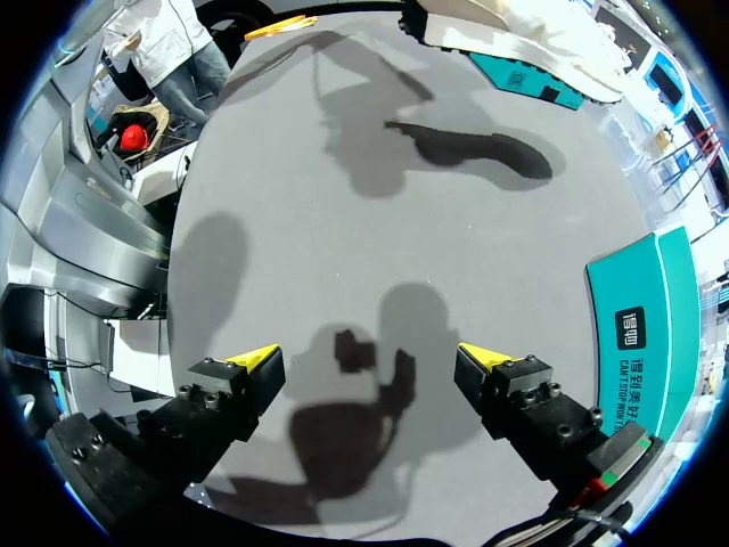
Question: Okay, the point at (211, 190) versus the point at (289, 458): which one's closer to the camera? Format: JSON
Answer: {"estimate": "point at (289, 458)"}

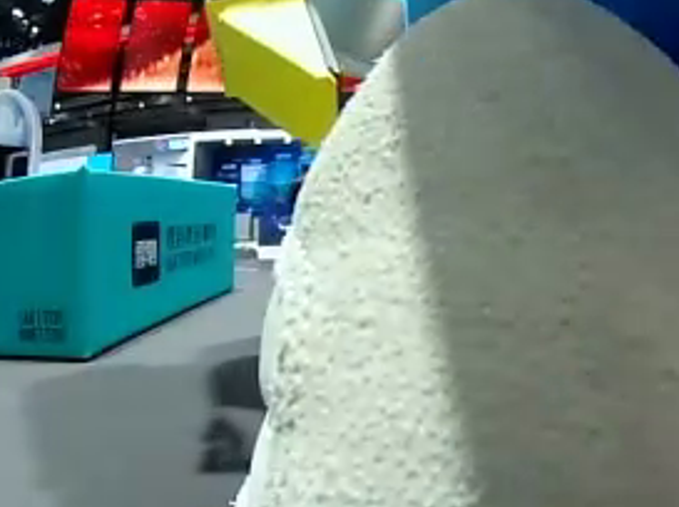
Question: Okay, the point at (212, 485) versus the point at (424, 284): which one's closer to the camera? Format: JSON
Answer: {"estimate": "point at (424, 284)"}

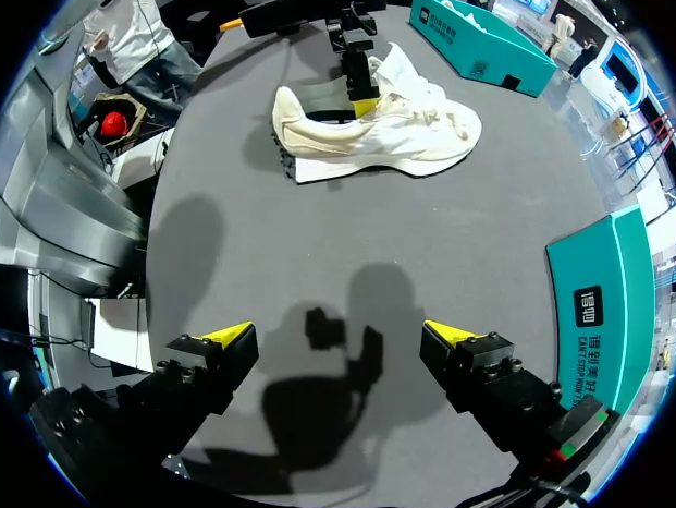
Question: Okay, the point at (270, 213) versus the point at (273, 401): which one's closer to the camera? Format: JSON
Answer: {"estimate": "point at (273, 401)"}

